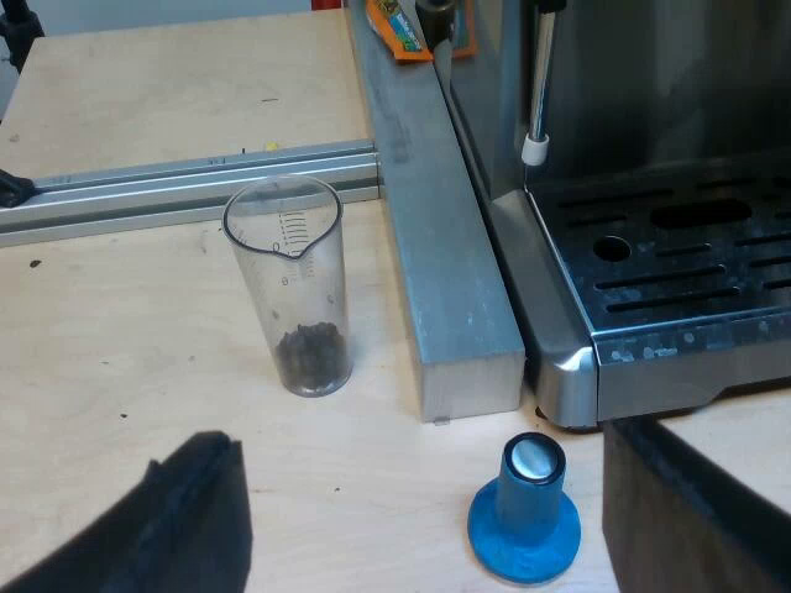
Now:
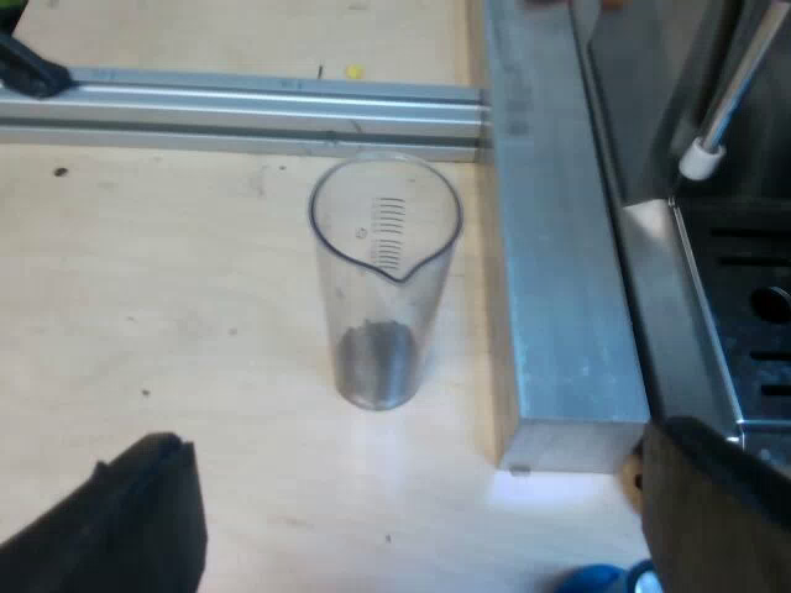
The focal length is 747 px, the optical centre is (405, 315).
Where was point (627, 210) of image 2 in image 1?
[494, 203]
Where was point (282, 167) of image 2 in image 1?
[219, 228]
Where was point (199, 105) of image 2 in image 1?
[142, 189]
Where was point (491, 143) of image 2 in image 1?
[383, 176]
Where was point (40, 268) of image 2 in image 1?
[26, 338]
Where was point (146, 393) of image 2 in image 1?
[124, 416]
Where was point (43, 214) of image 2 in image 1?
[24, 297]
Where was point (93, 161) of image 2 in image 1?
[61, 250]
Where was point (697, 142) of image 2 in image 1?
[528, 136]
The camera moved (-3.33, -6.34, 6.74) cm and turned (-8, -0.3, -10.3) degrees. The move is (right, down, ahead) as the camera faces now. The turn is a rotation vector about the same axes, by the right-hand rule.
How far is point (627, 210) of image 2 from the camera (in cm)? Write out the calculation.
Same point in image 1: (494, 203)
Lens distortion: small
Without the rotation = (494, 203) rotated by (8, 0.3, 10.3) degrees = (529, 113)
Shift in x = 529 − 627 = -98 px
Pixels from centre = 529 − 405 = 124 px
Depth = (focal length × move right − pixels from centre × move ahead) ÷ shift = (747 × (-3.33) − 124 × 6.74) ÷ (-98) = (-2487.51 − 835.76) ÷ (-98) = -3323.27 ÷ (-98) = 33.9 cm
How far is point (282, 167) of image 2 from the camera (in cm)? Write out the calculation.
Same point in image 1: (219, 228)
Lens distortion: small
Without the rotation = (219, 228) rotated by (8, 0.3, 10.3) degrees = (246, 88)
Shift in y = 88 − 167 = -79 px
Pixels from centre = 88 − 315 = -227 px
Depth = (focal length × move down − pixels from centre × move ahead) ÷ shift = (747 × (-6.34) − (-227) × 6.74) ÷ (-79) = (-4735.98 − (-1529.98)) ÷ (-79) = -3206 ÷ (-79) = 40.6 cm
